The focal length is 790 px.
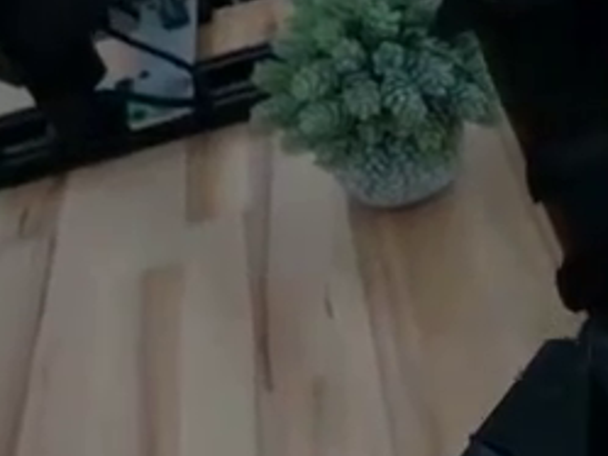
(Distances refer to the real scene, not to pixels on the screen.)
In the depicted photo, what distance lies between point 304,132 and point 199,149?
193mm

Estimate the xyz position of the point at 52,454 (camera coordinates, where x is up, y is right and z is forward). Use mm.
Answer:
(-124, -133, 474)

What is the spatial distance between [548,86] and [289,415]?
24.5 cm

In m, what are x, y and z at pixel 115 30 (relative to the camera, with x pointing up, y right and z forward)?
(0.151, -0.137, 0.655)

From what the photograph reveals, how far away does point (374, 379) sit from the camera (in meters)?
0.43

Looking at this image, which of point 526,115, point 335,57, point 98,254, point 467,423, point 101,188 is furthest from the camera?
point 101,188

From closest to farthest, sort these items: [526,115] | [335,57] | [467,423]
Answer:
[526,115], [467,423], [335,57]

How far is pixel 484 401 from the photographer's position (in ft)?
1.32

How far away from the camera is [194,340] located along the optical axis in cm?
49.9

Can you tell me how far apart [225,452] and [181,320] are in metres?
0.10

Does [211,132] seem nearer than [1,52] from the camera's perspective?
No

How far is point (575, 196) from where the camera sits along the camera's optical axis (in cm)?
28.0

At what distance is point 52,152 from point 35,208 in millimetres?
47

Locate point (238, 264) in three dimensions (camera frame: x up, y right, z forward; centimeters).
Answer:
(-2.4, -3.9, 53.2)

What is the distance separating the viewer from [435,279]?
469 mm

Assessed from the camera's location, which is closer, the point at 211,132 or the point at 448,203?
the point at 448,203

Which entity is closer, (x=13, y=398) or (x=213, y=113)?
(x=13, y=398)

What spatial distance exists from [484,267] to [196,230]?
20.6 cm

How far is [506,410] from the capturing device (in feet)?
0.26

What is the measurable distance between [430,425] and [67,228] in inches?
12.77

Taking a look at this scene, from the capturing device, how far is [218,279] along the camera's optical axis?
52.7 cm

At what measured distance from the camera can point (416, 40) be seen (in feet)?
1.44

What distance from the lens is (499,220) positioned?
48.4cm
